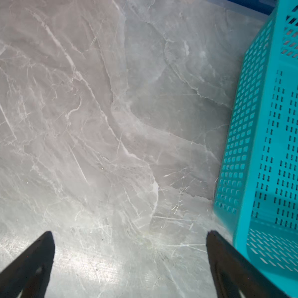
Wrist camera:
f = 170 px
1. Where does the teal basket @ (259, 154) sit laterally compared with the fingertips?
0.14 m to the right
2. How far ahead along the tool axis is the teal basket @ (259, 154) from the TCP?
about 0.09 m
